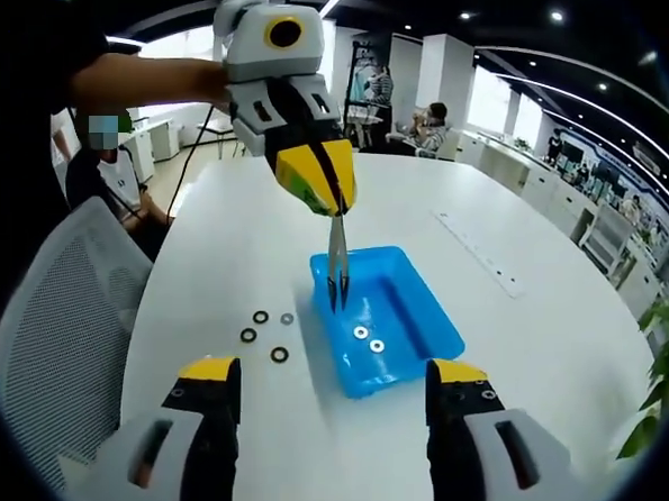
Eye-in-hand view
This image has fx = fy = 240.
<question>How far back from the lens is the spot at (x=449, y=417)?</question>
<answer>About 81 mm.</answer>
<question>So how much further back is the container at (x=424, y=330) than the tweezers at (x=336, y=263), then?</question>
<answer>About 87 mm.</answer>
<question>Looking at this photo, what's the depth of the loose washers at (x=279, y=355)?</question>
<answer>About 230 mm.</answer>
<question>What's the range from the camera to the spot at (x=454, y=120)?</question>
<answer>About 3482 mm.</answer>
